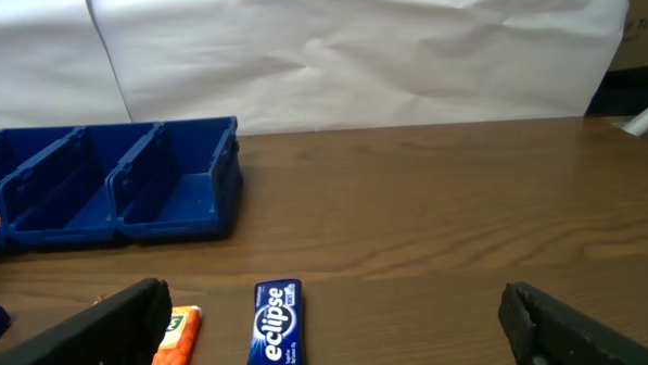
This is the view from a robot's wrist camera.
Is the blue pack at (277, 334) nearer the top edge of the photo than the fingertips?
No.
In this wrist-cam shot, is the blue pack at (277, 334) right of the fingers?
No.
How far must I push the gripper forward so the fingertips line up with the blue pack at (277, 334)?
~9.4 centimeters.
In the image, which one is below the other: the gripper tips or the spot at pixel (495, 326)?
The spot at pixel (495, 326).
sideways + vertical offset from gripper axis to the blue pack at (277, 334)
Left by 4.6 centimeters and down by 14.6 centimeters.
